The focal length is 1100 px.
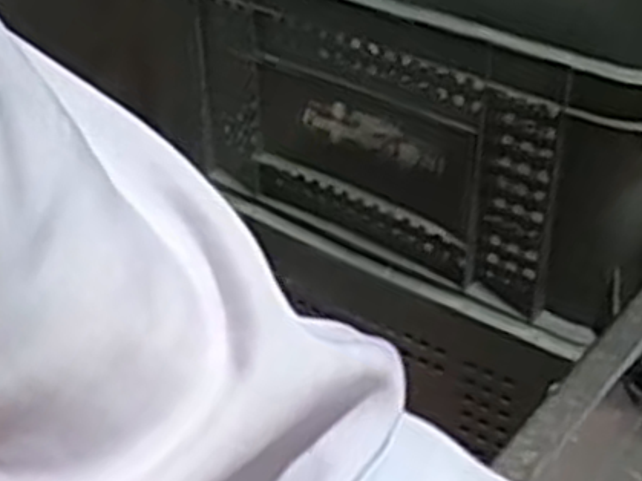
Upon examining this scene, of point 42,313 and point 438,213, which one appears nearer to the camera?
point 42,313

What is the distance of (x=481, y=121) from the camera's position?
0.889 metres

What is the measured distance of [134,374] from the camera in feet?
0.883

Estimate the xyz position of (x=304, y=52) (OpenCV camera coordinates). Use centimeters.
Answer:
(-1.5, -16.4, 95.0)

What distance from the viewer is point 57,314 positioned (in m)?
0.253

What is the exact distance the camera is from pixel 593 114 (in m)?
0.813

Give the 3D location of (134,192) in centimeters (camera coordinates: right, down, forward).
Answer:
(-5.3, -1.4, 30.5)

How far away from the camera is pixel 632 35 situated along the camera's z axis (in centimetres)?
114.2

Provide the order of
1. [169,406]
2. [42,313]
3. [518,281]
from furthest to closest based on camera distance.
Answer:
[518,281] > [169,406] > [42,313]

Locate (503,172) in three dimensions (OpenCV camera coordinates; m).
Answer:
(0.148, -0.056, 0.907)

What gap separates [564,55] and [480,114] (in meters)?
0.098

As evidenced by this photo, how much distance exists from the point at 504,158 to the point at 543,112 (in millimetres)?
67

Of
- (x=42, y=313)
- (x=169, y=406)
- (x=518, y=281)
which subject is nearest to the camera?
(x=42, y=313)

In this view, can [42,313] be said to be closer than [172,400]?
Yes

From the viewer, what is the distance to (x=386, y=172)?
982mm

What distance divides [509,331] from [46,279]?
717 mm

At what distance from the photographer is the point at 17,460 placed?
0.266m

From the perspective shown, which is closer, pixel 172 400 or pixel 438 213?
pixel 172 400

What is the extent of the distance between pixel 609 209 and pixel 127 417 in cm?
66.0

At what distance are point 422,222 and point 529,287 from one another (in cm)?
10.7

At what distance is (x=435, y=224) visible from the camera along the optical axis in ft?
3.188

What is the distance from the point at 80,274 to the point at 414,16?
2.099ft

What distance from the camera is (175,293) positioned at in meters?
0.289
